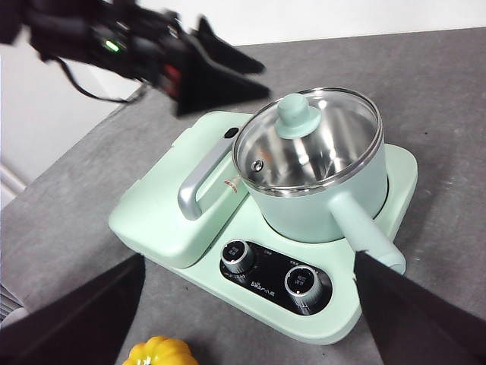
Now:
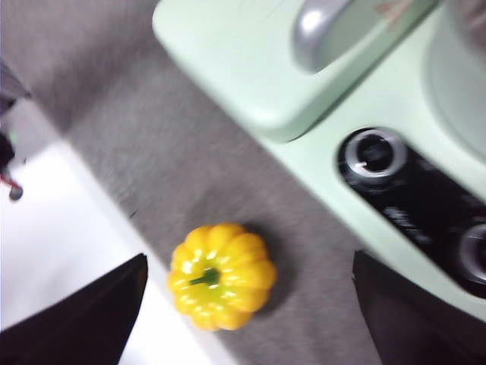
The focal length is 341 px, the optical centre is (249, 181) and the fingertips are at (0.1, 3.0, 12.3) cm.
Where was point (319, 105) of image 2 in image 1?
[204, 236]
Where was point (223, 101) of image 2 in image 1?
[148, 249]
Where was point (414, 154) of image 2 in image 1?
[260, 247]
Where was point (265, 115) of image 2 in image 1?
[172, 249]
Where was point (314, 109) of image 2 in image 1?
[201, 240]
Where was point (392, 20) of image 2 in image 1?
[234, 186]
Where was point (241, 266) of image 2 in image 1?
[166, 356]
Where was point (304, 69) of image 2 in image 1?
[190, 218]
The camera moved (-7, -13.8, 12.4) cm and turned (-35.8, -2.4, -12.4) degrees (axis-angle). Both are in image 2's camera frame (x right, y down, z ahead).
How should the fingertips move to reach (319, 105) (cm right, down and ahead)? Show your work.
In image 1: (204, 236)
Lens distortion: small
Corrected for the turn = (204, 236) rotated by (35.8, 2.4, 12.4) degrees = (228, 1)
Disparity in y = 1 - 105 = -104 px
Pixels from centre = 1 - 181 = -180 px
Depth = (focal length * move down - pixels from centre * move ahead) / disparity = (341 * (-13.8) - (-180) * 12.4) / (-104) = (-4705.8 - (-2232)) / (-104) = -2473.8 / (-104) = 23.8 cm
Right of the camera = (x - centre x) * depth / focal length = (319 - 249) * 23.8 / 341 = 4.9 cm
Down from the camera = (y - centre y) * depth / focal length = (105 - 181) * 23.8 / 341 = -5.3 cm
From the fingertips = (right, down, depth) - fingertips = (4.9, -5.3, 23.8) - (0.1, 3.0, 12.3) = (4.8, -8.3, 11.5) cm
If I closed now, would that point be between the fingertips? no
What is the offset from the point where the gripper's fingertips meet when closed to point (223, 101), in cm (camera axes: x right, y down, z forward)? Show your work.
In image 1: (148, 249)
Lens distortion: small
Corrected for the turn = (148, 249) rotated by (35.8, 2.4, 12.4) degrees = (166, 2)
Disparity in y = 2 - 101 = -99 px
Pixels from centre = 2 - 181 = -179 px
Depth = (focal length * move down - pixels from centre * move ahead) / disparity = (341 * (-13.8) - (-179) * 12.4) / (-99) = (-4705.8 - (-2219.6)) / (-99) = -2486.2 / (-99) = 25.1 cm
Right of the camera = (x - centre x) * depth / focal length = (223 - 249) * 25.1 / 341 = -1.9 cm
Down from the camera = (y - centre y) * depth / focal length = (101 - 181) * 25.1 / 341 = -5.9 cm
From the fingertips = (right, down, depth) - fingertips = (-1.9, -5.9, 25.1) - (0.1, 3.0, 12.3) = (-2.0, -8.9, 12.8) cm
If I closed now, would that point be between the fingertips? no
